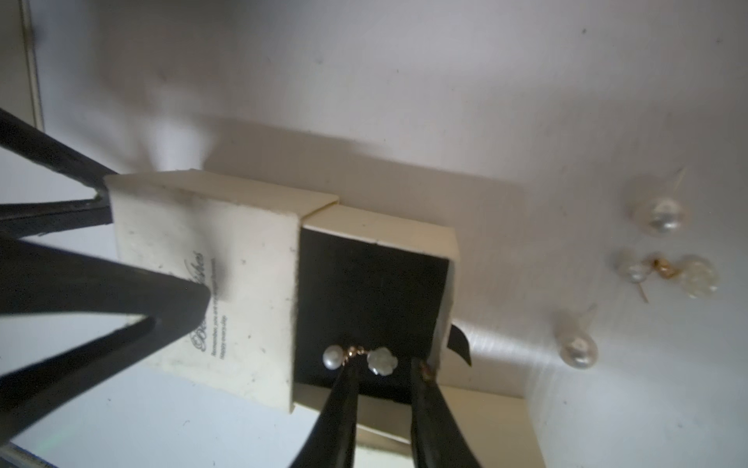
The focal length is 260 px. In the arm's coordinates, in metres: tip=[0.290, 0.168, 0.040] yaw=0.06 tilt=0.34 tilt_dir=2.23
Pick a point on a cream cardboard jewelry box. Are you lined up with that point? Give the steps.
Cream cardboard jewelry box: pixel (258, 239)
Spot straight below the gripper: (389, 333)
Offset right in the picture ≈ -0.039 m
Offset up in the picture ≈ 0.048 m
Picture right, in the arm's axes = (cos(yaw), sin(yaw)) = (cos(0.06), sin(0.06)) = (0.998, 0.060)
Picture up, in the arm's axes = (-sin(yaw), cos(yaw)) = (-0.060, 0.998)
Move = offset right * picture right + offset up * picture up = -0.039 * (0.998, 0.060) + 0.048 * (-0.060, 0.998) = (-0.042, 0.046) m
Goal = tip + move = (0.290, 0.168) + (-0.042, 0.046) = (0.248, 0.214) m
Length of the move = sqrt((-0.042)^2 + 0.046^2) = 0.062 m
Lined up (within 0.02 m)? 0.062 >= 0.02, so no
